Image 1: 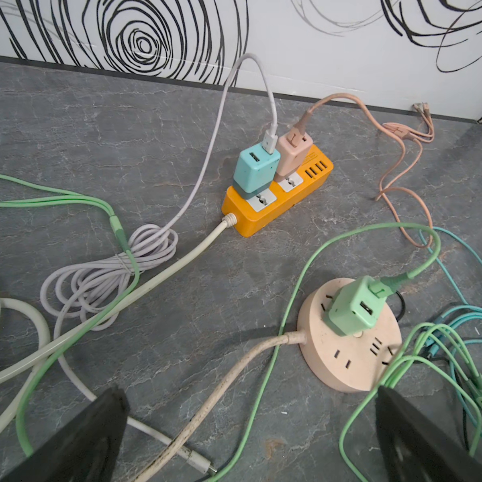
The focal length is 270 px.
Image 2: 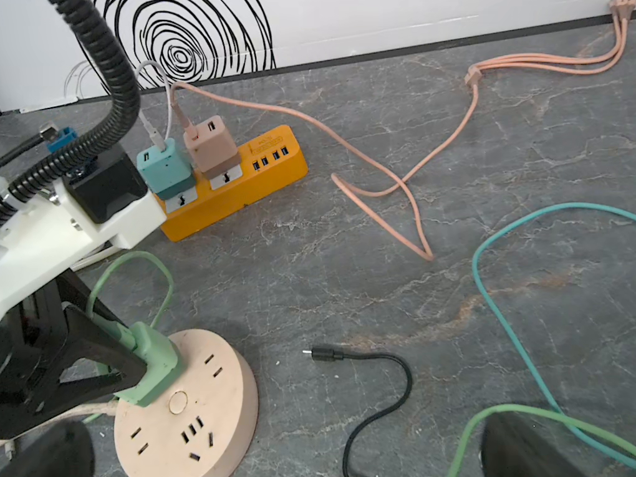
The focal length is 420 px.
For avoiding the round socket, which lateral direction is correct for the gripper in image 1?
left
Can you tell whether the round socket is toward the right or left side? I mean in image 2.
left
